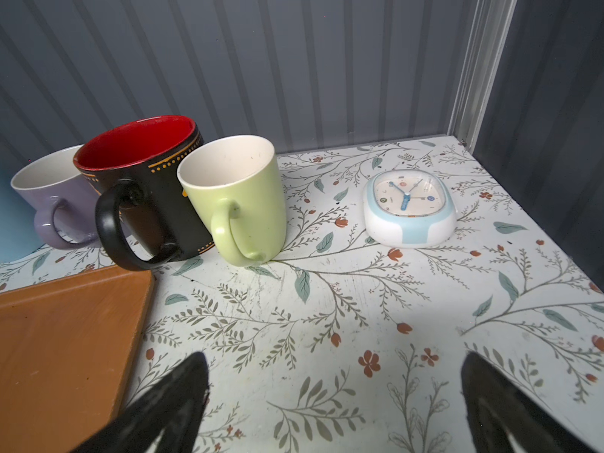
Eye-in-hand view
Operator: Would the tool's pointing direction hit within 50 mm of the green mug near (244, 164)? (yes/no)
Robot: no
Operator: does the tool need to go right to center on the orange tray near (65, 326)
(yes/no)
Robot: no
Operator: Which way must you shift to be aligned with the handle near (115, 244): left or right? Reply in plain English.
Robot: Left, I think.
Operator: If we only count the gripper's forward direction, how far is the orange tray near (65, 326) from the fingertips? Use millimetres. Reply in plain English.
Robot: The orange tray near (65, 326) is 106 mm ahead.
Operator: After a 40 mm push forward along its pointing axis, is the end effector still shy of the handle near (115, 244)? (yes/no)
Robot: yes
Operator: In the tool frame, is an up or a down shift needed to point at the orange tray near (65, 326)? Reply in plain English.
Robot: You'd move down.
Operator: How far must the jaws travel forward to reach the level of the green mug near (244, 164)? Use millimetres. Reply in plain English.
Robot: Approximately 196 mm.
